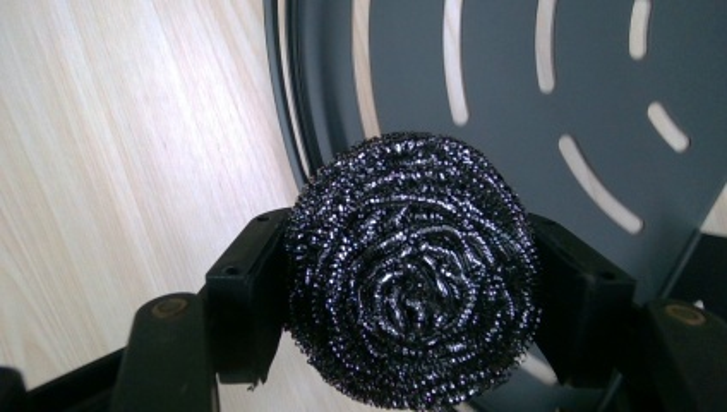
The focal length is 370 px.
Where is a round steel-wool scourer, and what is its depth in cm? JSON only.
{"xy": [415, 313], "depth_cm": 7.3}
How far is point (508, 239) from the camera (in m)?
0.074
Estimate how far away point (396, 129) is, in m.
0.169
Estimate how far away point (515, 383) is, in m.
0.183
